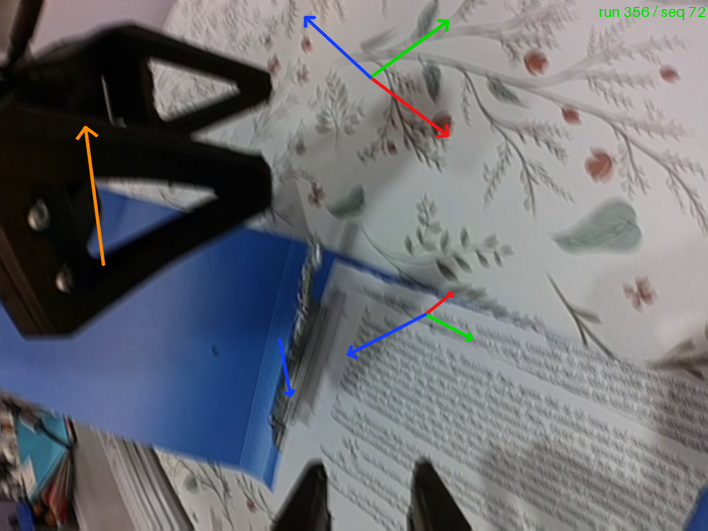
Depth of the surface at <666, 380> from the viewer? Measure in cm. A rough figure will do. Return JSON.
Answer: {"value_cm": 12}
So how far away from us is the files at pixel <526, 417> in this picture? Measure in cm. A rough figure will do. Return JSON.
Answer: {"value_cm": 15}
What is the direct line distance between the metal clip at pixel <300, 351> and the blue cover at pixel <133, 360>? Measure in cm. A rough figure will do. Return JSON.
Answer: {"value_cm": 11}
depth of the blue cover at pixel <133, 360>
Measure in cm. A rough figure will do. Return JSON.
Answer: {"value_cm": 24}
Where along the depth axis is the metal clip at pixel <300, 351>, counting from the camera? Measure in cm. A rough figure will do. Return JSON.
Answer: {"value_cm": 22}
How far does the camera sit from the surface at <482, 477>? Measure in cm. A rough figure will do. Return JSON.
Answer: {"value_cm": 16}
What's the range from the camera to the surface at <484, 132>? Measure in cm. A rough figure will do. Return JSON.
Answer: {"value_cm": 18}
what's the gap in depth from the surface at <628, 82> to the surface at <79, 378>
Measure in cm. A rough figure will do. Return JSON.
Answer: {"value_cm": 10}
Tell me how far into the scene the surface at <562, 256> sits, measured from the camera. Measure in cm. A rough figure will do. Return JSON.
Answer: {"value_cm": 15}
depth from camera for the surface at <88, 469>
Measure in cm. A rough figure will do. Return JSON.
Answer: {"value_cm": 61}
